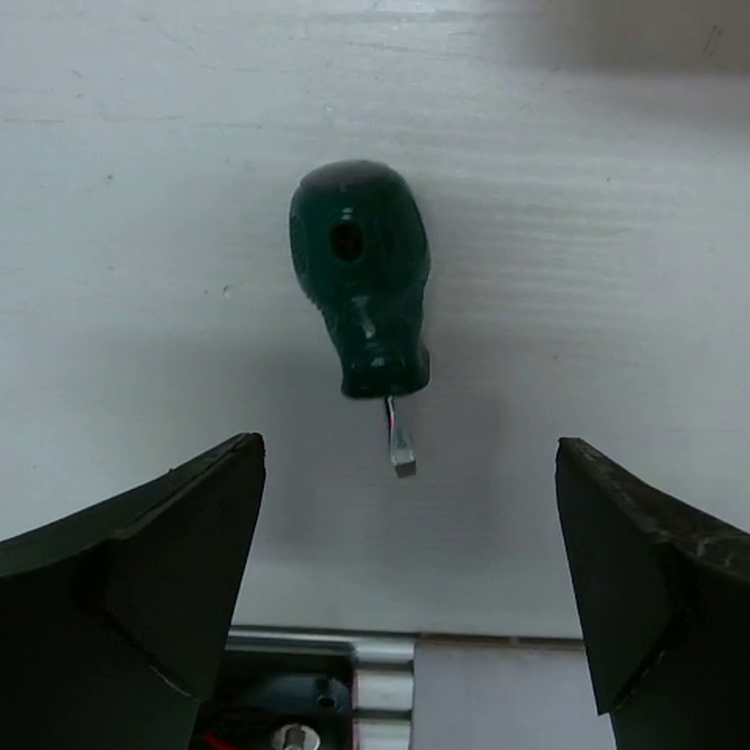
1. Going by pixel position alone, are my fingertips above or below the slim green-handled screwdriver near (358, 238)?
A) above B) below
B
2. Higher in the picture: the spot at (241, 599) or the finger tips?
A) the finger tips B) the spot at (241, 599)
A
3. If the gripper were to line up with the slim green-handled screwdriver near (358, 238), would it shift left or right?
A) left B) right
A
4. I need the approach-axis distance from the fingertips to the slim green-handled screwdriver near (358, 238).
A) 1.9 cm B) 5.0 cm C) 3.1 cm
C
